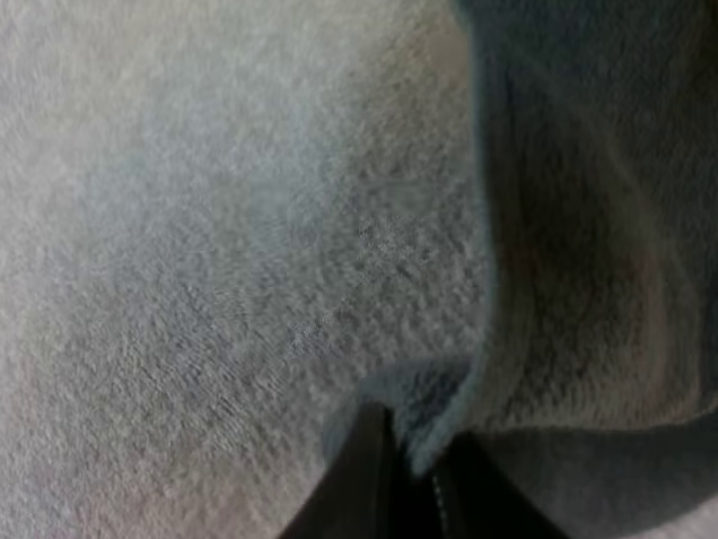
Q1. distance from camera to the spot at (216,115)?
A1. 33.8 centimetres.

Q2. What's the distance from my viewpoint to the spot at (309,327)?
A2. Approximately 33.1 centimetres.

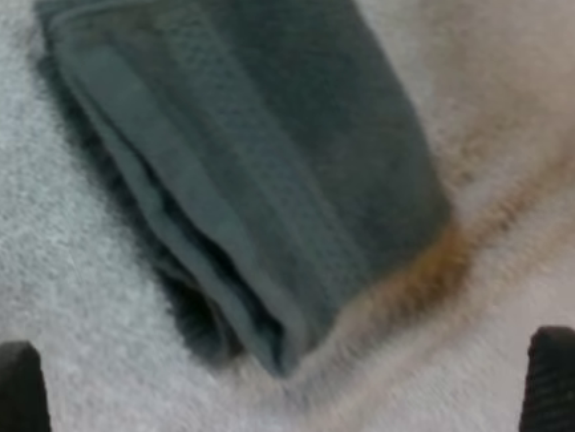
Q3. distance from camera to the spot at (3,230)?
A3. 26.3 centimetres.

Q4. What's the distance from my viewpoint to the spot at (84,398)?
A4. Approximately 26.6 centimetres.

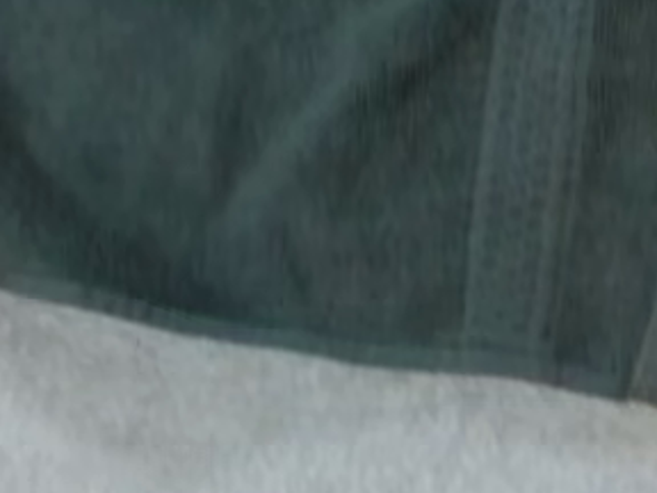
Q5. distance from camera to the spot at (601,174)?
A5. 41.8 centimetres.

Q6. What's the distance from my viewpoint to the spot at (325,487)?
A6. Approximately 44.9 centimetres.

